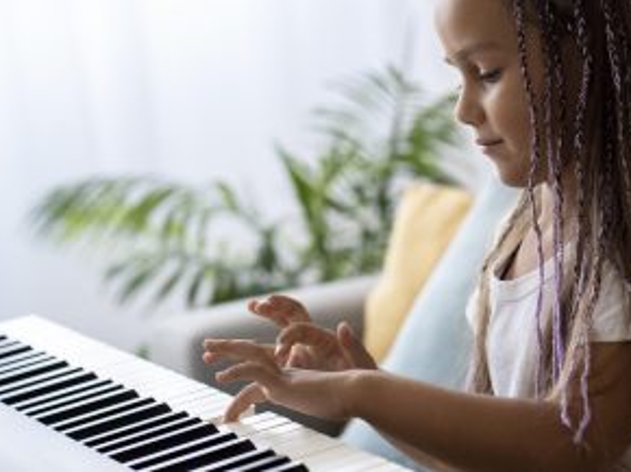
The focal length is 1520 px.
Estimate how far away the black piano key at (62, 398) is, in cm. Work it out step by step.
Edges: (19, 411), (119, 383)
Actual size ≈ 9.1 cm
Size in pixels = √((119 − 19)² + (411 − 383)²) = 104 px
Distance = focal length × actual size ÷ size in pixels = 1520 × 9.1 ÷ 104 = 133.0 cm
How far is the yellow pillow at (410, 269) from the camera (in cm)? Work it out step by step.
Edges: (459, 187), (370, 354)
Actual size ≈ 29.7 cm
Size in pixels = √((459 − 370)² + (354 − 187)²) = 189 px
Distance = focal length × actual size ÷ size in pixels = 1520 × 29.7 ÷ 189 = 238.9 cm
